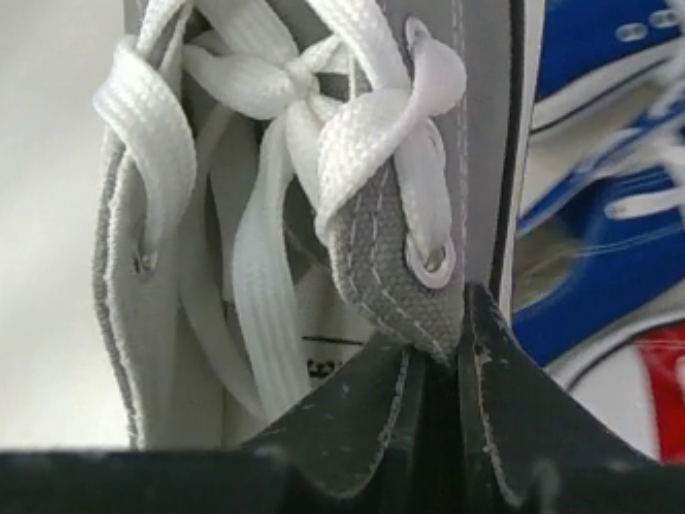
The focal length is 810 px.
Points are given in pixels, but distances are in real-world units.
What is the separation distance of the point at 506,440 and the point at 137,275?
72 mm

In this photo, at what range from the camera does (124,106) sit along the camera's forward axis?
12.1 centimetres

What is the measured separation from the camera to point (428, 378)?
0.10 m

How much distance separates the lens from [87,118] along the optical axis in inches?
21.30

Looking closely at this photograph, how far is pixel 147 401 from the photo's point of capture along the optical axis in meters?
0.14

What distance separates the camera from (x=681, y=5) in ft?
1.10

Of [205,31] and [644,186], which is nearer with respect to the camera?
[205,31]

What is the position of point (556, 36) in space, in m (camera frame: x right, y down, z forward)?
(0.100, -0.104, 0.364)

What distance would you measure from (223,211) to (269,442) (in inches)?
2.68

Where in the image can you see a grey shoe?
[304,1]

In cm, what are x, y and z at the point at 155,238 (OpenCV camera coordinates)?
(-2.8, -0.3, 12.9)

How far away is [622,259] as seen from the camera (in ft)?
1.16

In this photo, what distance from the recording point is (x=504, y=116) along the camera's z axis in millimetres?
145

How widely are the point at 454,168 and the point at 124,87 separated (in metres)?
0.05

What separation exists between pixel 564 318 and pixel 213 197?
257 millimetres

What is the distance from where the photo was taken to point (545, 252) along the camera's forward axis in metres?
0.37

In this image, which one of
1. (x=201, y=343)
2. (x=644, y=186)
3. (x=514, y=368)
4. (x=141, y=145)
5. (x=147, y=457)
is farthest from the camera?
(x=644, y=186)

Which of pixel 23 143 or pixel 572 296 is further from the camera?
pixel 23 143
